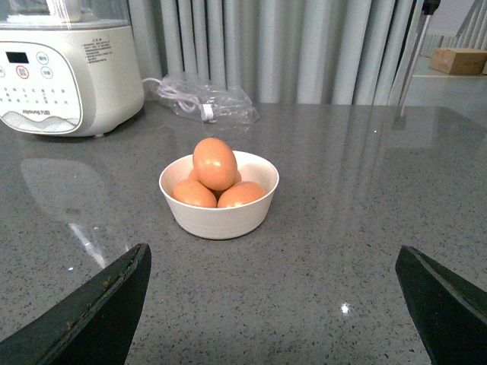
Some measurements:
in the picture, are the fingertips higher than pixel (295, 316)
Yes.

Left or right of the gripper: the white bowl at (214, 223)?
Left.

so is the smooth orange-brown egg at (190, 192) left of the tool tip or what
Yes.

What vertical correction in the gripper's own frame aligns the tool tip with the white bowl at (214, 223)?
Down 9.6 cm.

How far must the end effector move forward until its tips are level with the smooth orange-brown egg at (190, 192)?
~17.1 cm.

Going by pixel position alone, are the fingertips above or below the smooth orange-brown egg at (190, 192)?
Below.

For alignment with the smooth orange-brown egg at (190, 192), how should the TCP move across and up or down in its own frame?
Left 5.9 cm, then down 8.0 cm.

